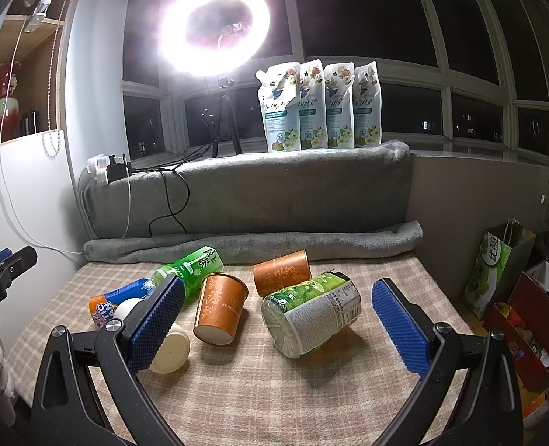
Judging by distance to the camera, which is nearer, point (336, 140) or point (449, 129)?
point (336, 140)

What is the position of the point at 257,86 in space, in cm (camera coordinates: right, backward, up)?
(-9.3, -105.9, 72.7)

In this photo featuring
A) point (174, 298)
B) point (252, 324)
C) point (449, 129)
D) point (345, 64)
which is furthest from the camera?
point (449, 129)

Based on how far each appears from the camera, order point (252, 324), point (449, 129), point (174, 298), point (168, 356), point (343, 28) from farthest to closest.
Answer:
1. point (449, 129)
2. point (343, 28)
3. point (252, 324)
4. point (168, 356)
5. point (174, 298)

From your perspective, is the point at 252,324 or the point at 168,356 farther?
the point at 252,324

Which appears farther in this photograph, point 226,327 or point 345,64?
point 345,64

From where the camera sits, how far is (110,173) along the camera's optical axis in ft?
1.512

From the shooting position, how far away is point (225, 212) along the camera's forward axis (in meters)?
0.463

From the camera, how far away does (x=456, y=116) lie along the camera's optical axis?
0.952m

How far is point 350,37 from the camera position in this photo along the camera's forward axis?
2.870 feet

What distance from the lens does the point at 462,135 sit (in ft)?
3.244

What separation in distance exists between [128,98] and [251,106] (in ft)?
2.127

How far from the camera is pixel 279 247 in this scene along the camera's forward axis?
0.433 metres

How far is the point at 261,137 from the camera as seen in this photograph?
1.170 m

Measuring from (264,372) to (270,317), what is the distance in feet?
0.233

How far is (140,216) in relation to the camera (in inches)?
19.15

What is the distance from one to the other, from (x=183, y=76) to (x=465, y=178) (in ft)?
4.382

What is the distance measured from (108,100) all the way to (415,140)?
1.488 metres

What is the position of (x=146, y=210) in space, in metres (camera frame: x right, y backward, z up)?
(-0.303, -0.478, 0.028)

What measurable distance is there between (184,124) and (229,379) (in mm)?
1272

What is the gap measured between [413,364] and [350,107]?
20.84 inches

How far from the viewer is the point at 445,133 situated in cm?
101.2

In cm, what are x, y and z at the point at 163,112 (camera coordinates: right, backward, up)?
(-62.2, -104.4, 60.8)
